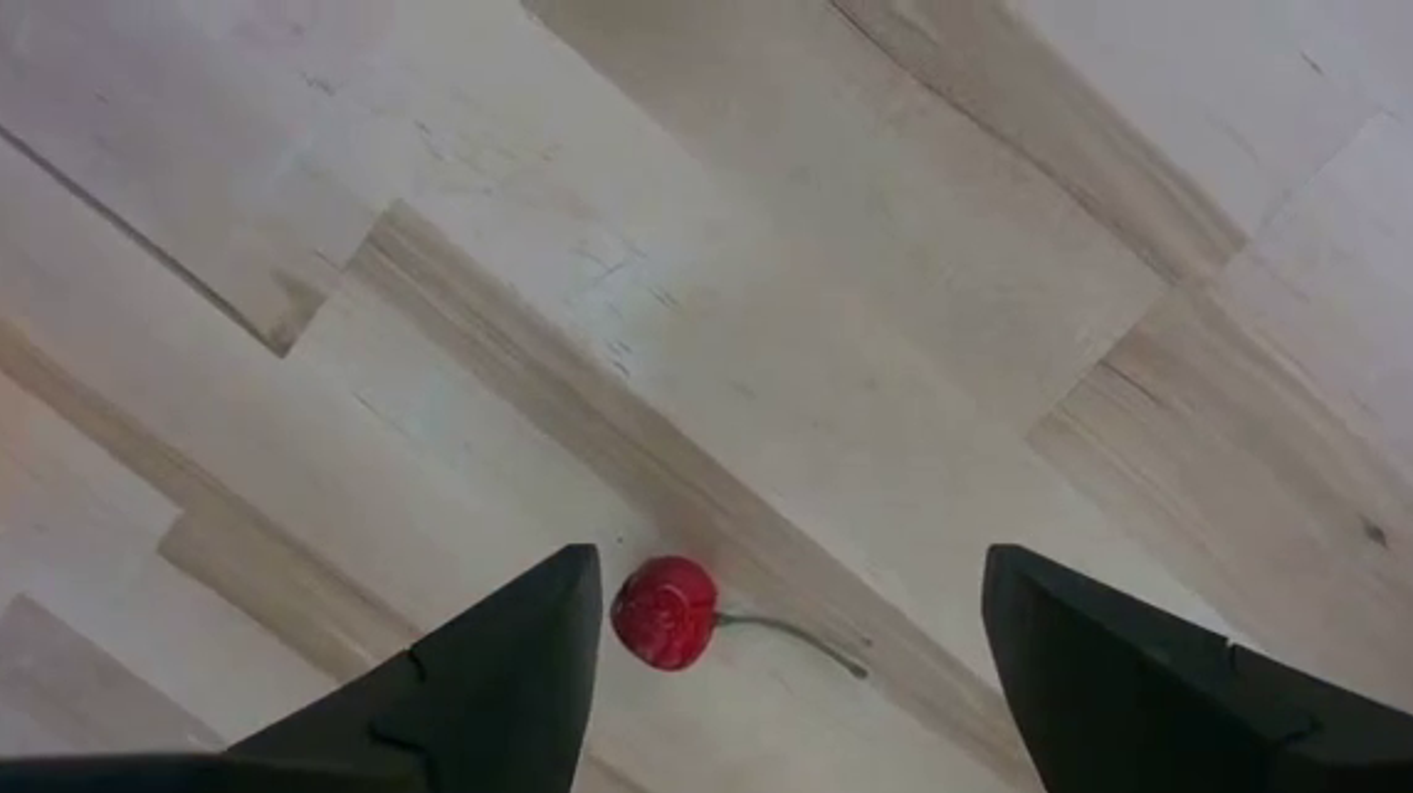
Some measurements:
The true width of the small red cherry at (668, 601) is 2 centimetres.
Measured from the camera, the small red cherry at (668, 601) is 16 centimetres away.
